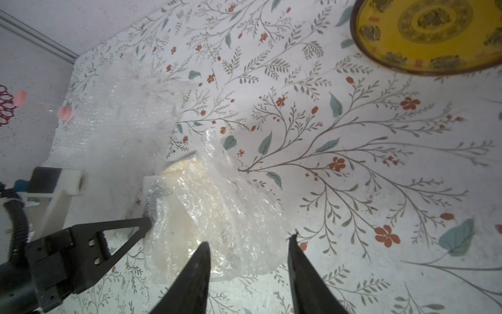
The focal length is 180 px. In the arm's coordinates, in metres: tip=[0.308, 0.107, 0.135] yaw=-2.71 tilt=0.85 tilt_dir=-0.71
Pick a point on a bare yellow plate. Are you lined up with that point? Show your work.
Bare yellow plate: pixel (424, 37)
Spot straight below the gripper: (296, 230)
Gap right in the picture ≈ 0.144 m
Gap up in the picture ≈ 0.178 m
Picture right, in the arm's axes = (cos(yaw), sin(yaw)) = (cos(-2.71), sin(-2.71)) = (-0.908, -0.418)
Picture up, in the arm's axes = (-sin(yaw), cos(yaw)) = (0.418, -0.908)
Move = gap right · picture right + gap up · picture up = 0.144 · (-0.908, -0.418) + 0.178 · (0.418, -0.908) = (-0.056, -0.222) m
New position = tip + move = (0.308, 0.107) + (-0.056, -0.222) = (0.252, -0.115) m
Distance to move = √((-0.056)² + (-0.222)²) = 0.229 m
Lined up (within 0.02 m)? 0.229 ≥ 0.02, so no
